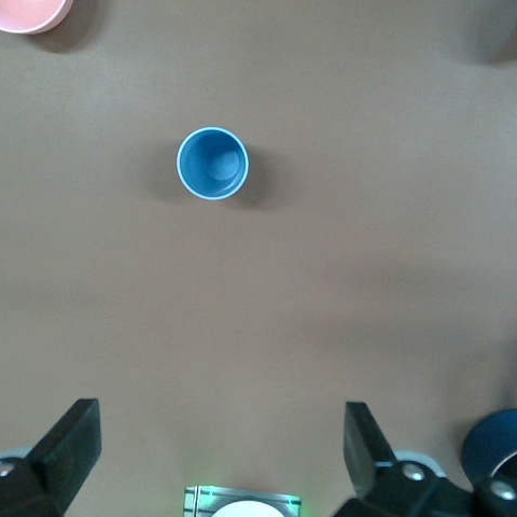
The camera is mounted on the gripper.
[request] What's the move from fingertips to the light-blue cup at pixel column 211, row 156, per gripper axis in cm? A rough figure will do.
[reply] left by 4 centimeters, up by 15 centimeters and forward by 41 centimeters
